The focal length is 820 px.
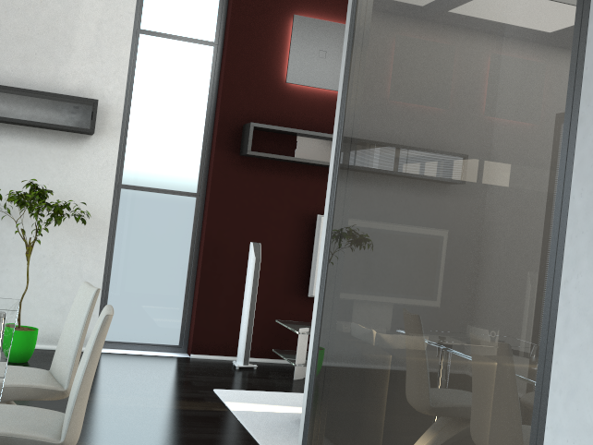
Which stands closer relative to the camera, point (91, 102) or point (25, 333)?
point (25, 333)

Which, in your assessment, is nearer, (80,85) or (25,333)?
(25,333)

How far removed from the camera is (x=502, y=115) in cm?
235

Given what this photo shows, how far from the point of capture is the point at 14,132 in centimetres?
732

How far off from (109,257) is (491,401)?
603 cm

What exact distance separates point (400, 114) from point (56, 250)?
16.9ft

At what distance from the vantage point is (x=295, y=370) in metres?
7.35

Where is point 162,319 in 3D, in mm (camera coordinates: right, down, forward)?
(-1306, 946, 7995)

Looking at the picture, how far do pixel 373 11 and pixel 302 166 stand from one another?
4734 mm

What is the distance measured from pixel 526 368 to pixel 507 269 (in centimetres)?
28

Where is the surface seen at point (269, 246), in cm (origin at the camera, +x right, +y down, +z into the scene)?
(-27, 23, 806)

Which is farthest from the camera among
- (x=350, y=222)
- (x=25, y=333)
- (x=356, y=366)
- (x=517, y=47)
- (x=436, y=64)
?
(x=25, y=333)

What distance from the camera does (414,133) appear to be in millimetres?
2904

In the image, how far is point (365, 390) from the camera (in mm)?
3076

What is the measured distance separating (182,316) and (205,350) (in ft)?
1.36

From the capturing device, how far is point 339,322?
11.2 feet

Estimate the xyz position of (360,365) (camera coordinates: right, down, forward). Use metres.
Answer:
(0.25, 0.54, 3.14)

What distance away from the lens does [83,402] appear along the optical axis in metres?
3.29

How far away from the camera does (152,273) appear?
26.1 ft

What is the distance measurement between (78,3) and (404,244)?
554cm

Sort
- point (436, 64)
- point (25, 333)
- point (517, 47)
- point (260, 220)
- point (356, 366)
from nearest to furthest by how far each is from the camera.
point (517, 47) → point (436, 64) → point (356, 366) → point (25, 333) → point (260, 220)

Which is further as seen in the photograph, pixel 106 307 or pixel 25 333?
pixel 25 333

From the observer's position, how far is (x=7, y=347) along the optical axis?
11.6 feet
